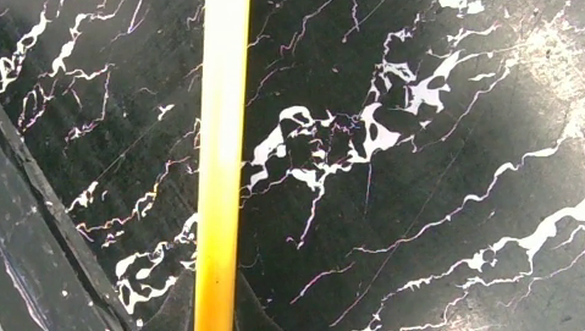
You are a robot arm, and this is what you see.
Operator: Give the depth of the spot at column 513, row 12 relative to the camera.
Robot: roughly 29.3 centimetres
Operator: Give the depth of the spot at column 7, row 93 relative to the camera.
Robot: roughly 42.8 centimetres
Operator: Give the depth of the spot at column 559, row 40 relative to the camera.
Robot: roughly 28.8 centimetres
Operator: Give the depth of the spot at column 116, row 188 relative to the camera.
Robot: roughly 39.7 centimetres
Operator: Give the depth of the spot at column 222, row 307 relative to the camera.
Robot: roughly 8.5 centimetres
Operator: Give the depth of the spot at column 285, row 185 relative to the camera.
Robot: roughly 34.7 centimetres
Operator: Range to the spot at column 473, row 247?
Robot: roughly 31.1 centimetres
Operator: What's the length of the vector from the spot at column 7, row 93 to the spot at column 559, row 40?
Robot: roughly 39.8 centimetres
